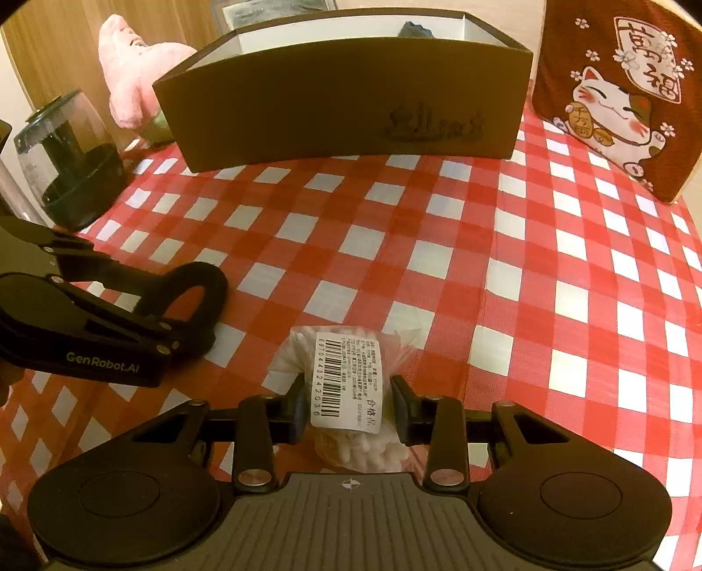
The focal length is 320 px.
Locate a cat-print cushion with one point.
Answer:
[622, 96]

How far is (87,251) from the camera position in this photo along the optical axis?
160mm

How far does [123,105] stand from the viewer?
0.267 meters

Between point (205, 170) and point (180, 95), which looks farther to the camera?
point (205, 170)

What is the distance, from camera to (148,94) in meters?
0.291

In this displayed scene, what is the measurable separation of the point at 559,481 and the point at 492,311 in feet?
0.515

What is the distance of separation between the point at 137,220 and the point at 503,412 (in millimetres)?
362

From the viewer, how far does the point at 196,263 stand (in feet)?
0.740

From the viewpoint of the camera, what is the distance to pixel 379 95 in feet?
0.779

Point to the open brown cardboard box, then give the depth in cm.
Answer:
(346, 105), 24.9 cm

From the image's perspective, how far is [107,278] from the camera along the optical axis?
0.177 m

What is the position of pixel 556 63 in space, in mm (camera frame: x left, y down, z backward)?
(-247, -288, -254)

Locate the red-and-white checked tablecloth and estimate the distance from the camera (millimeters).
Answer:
[482,245], 223 millimeters

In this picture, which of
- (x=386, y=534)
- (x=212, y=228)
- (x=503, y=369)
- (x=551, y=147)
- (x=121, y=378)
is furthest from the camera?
(x=551, y=147)

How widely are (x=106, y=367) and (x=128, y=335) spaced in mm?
18

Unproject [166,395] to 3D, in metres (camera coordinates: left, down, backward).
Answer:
(0.119, 0.059, -0.183)

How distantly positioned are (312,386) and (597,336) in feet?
0.624

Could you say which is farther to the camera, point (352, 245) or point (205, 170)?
point (205, 170)

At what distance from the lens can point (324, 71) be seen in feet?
0.723

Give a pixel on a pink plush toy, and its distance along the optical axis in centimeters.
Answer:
(131, 70), 26.9 centimeters

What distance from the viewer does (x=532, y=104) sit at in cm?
32.5
